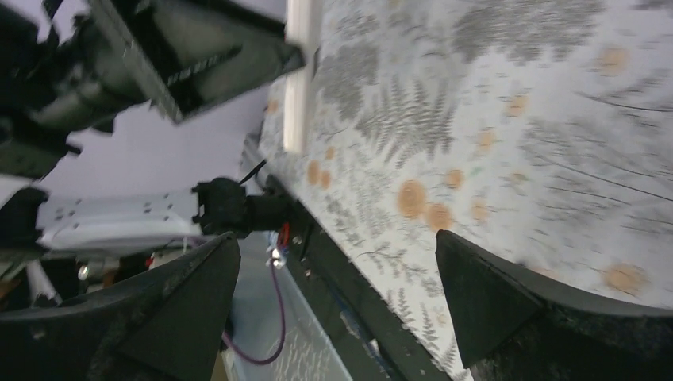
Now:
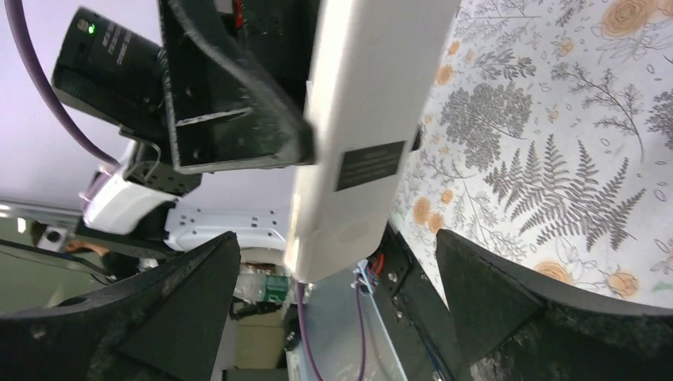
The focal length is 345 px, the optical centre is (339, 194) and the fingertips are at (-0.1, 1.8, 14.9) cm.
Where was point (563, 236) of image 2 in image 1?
[413, 156]
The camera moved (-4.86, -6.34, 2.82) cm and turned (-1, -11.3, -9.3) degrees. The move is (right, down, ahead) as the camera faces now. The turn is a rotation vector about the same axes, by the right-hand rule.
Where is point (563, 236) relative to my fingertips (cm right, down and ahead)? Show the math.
Match in image 1: (413, 156)
Lens distortion: small
Without the rotation = (413, 156) rotated by (1, 11.3, 9.3) degrees = (494, 166)
Shift in y = 166 − 236 = -70 px
Pixels from centre = 166 − 194 = -28 px
Depth = (focal length × move down − pixels from centre × move ahead) / shift = (345 × (-6.34) − (-28) × 2.82) / (-70) = (-2187.3 − (-78.96)) / (-70) = -2108.34 / (-70) = 30.1 cm
Right of the camera ≈ 19.8 cm
Down from the camera ≈ 3.8 cm
From the fingertips = (right, down, depth) − fingertips = (19.8, 3.8, 30.1) − (-0.1, 1.8, 14.9) = (19.9, 2.0, 15.2) cm
Between the fingers? no
